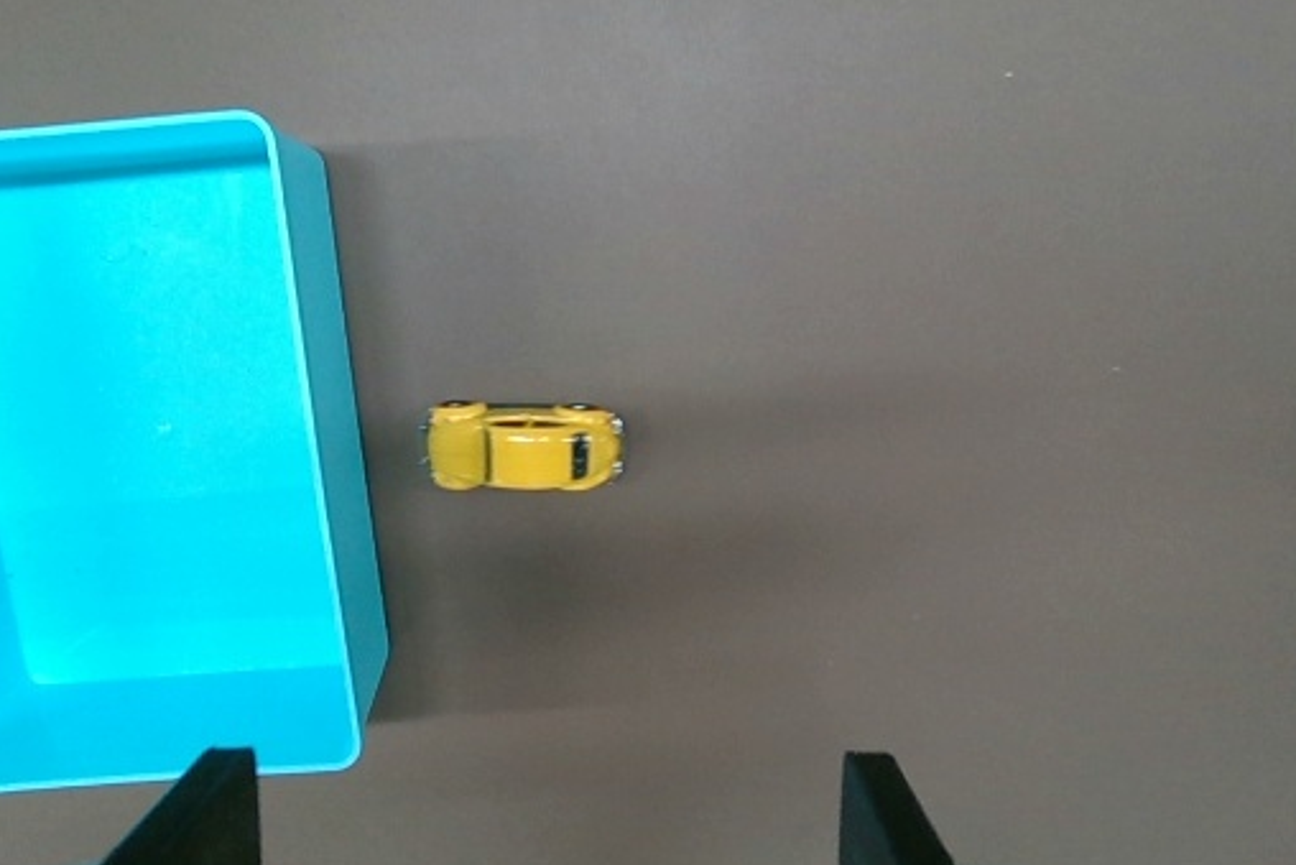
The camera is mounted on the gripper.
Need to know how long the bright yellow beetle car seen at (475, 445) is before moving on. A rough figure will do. approx. 4 inches
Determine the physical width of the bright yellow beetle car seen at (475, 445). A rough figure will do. approx. 2 inches
